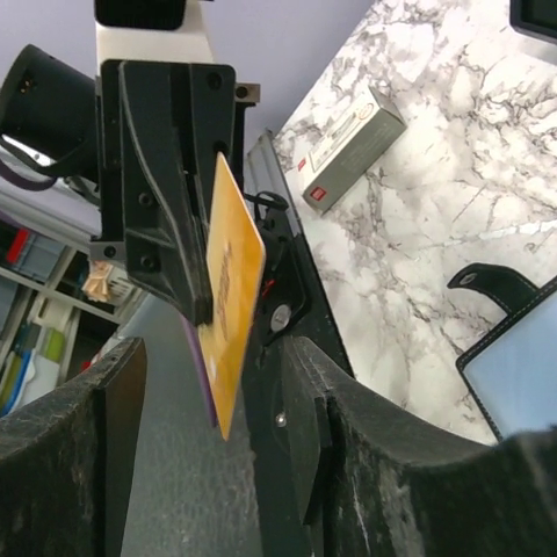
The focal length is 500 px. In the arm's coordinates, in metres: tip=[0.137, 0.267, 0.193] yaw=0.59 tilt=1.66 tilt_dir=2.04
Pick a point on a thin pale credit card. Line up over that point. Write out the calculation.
Thin pale credit card: at (236, 248)
Spot straight below the gripper: (230, 351)
Offset right in the picture ≈ 0.021 m
Offset up in the picture ≈ 0.017 m
Picture right, in the arm's axes = (cos(yaw), sin(yaw)) = (cos(0.59), sin(0.59)) = (0.831, 0.556)
Picture up, in the arm's axes = (-sin(yaw), cos(yaw)) = (-0.556, 0.831)
Move = offset right * picture right + offset up * picture up = 0.021 * (0.831, 0.556) + 0.017 * (-0.556, 0.831) = (0.008, 0.026) m
New position = tip + move = (0.137, 0.267) + (0.008, 0.026) = (0.145, 0.293) m
Length of the move = sqrt(0.008^2 + 0.026^2) = 0.027 m
Lined up to begin with (within 0.02 m)? 0.027 >= 0.02, so no
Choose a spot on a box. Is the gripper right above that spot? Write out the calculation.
Box: at (366, 130)
Spot straight below the gripper: (230, 351)
Offset right in the picture ≈ 0.005 m
Offset up in the picture ≈ 0.324 m
Picture right, in the arm's axes = (cos(yaw), sin(yaw)) = (cos(0.59), sin(0.59)) = (0.831, 0.556)
Picture up, in the arm's axes = (-sin(yaw), cos(yaw)) = (-0.556, 0.831)
Move = offset right * picture right + offset up * picture up = 0.005 * (0.831, 0.556) + 0.324 * (-0.556, 0.831) = (-0.176, 0.272) m
New position = tip + move = (0.137, 0.267) + (-0.176, 0.272) = (-0.039, 0.539) m
Length of the move = sqrt((-0.176)^2 + 0.272^2) = 0.324 m
Lined up (within 0.02 m)? 0.324 >= 0.02, so no
